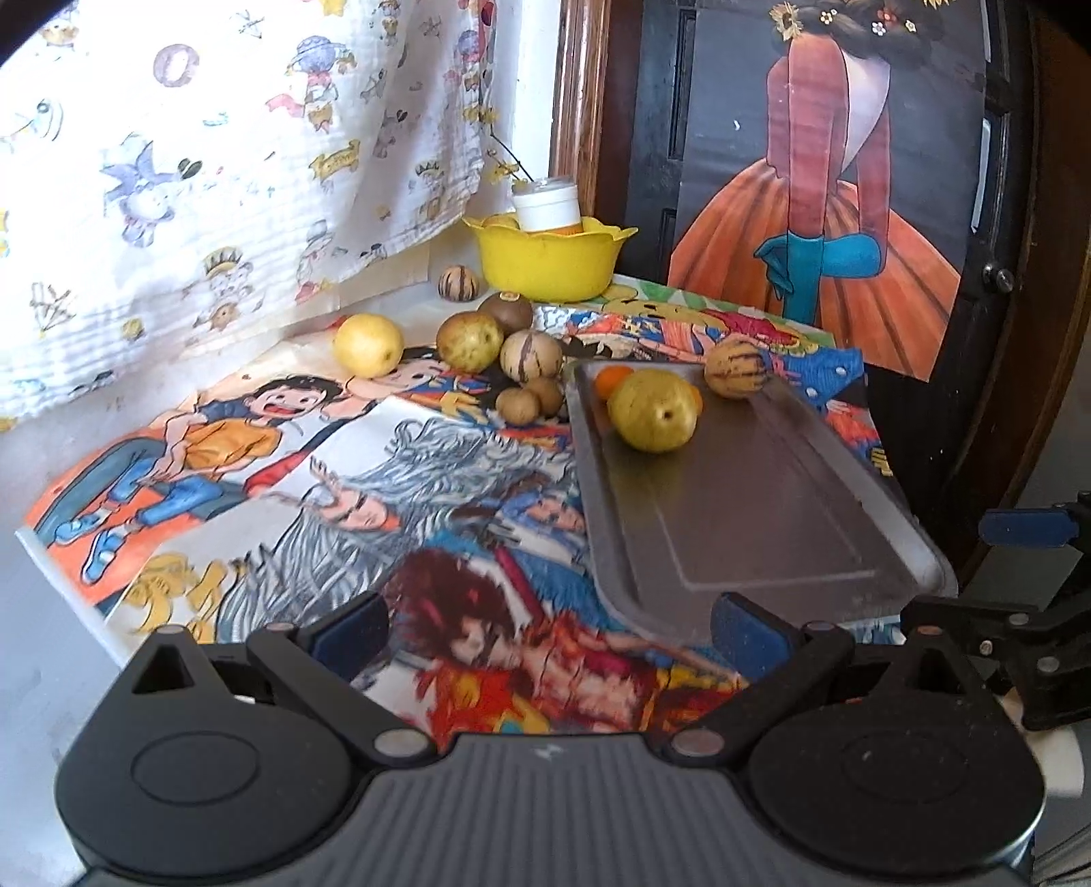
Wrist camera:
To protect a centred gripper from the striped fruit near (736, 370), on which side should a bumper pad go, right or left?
right
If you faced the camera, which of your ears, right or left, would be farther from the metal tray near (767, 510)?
right
